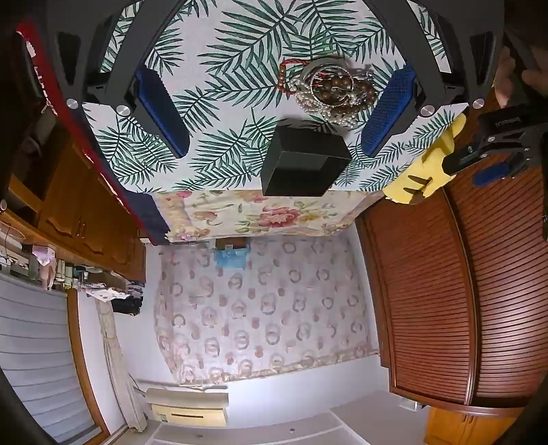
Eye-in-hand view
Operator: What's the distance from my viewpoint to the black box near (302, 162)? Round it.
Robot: 0.41 m.
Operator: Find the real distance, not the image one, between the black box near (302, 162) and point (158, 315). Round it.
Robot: 2.14 m.
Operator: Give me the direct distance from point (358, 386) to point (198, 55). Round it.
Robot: 2.90 m.
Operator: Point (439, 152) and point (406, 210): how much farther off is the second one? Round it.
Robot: 0.54 m.
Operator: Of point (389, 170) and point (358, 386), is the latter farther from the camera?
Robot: Yep.
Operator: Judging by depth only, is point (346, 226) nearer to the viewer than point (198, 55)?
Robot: Nope.
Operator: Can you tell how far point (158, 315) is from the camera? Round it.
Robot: 1.74 m.
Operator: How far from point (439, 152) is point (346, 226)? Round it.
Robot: 1.09 m.
